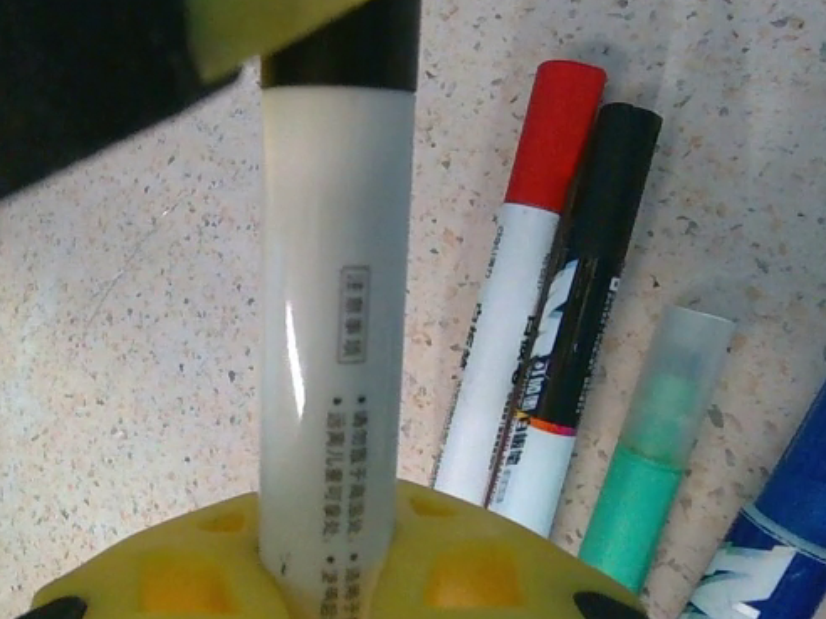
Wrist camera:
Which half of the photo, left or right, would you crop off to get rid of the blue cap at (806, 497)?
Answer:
Right
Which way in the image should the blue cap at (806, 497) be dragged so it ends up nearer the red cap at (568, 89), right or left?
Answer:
Left
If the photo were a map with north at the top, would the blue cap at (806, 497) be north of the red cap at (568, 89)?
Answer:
No
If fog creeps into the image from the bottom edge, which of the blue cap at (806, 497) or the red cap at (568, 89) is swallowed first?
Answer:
The blue cap
